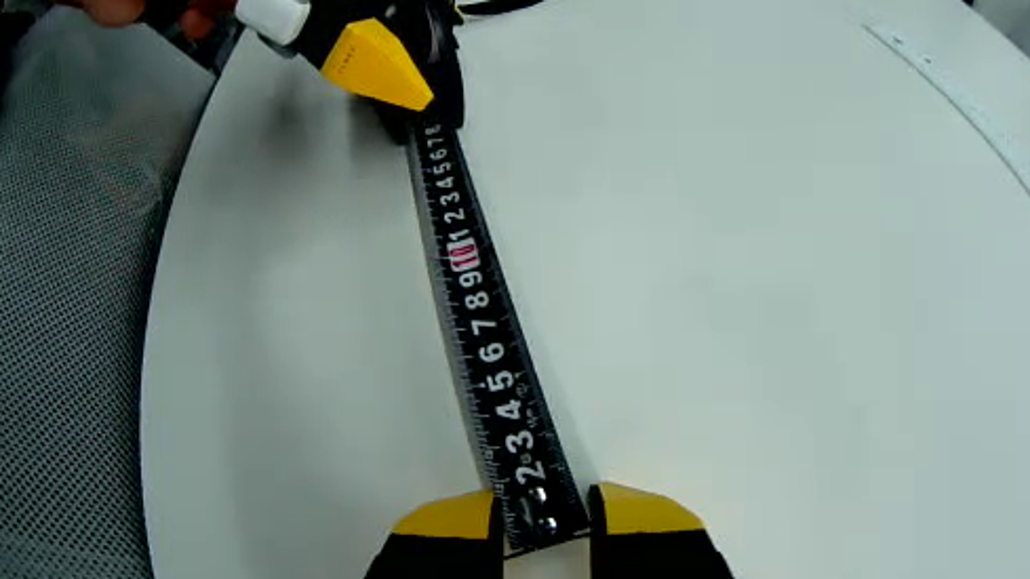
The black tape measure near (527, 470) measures 0.9 in across.
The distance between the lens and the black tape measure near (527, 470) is 4.6 in.
